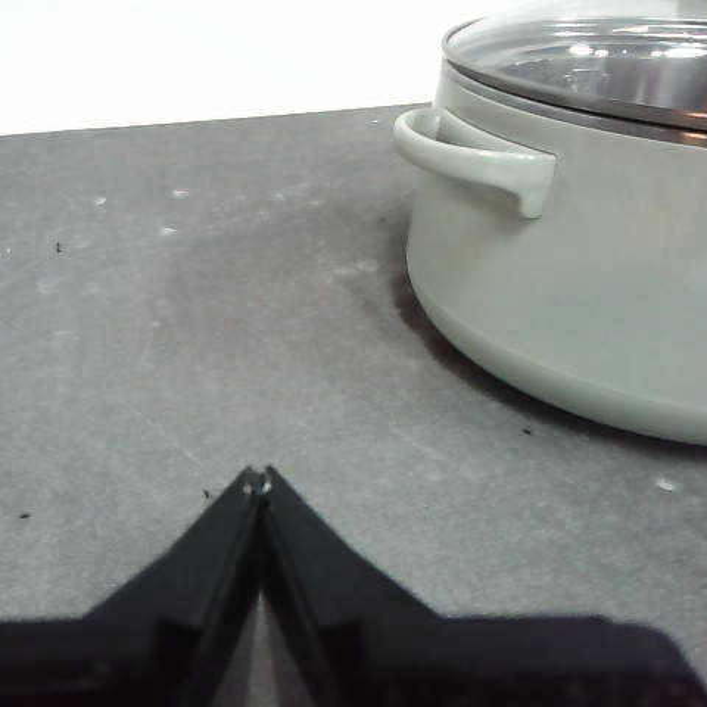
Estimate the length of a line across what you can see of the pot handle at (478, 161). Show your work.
Actual size ≈ 6.6 cm
Opposite edges: (393, 125), (548, 190)
Size in pixels = √((548 - 393)² + (190 - 125)²) = 168 px
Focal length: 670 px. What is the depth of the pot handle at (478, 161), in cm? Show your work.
Distance from the camera = focal length × actual size / size in pixels = 670 × 6.6 / 168 = 26.3 cm
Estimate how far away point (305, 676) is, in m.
0.084
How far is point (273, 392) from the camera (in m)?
0.326
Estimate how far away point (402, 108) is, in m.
0.737
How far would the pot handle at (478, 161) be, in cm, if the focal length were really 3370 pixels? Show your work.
Distance from the camera = focal length × actual size / size in pixels = 3370 × 6.6 / 168 = 132.4 cm
